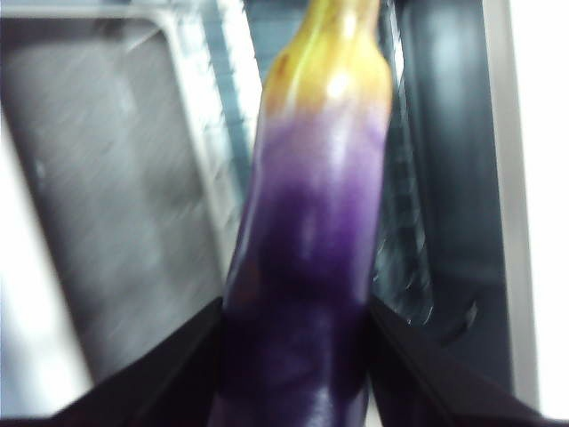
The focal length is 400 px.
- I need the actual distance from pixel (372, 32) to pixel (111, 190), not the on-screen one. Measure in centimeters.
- 18.8 centimeters
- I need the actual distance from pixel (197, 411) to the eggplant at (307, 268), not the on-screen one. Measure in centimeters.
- 4.2 centimeters
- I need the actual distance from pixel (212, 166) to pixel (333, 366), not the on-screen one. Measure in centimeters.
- 21.1 centimeters
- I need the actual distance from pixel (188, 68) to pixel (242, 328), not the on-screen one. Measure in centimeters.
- 21.5 centimeters
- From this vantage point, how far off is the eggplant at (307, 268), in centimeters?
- 9.3 centimeters
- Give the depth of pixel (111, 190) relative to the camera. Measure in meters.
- 0.238 meters
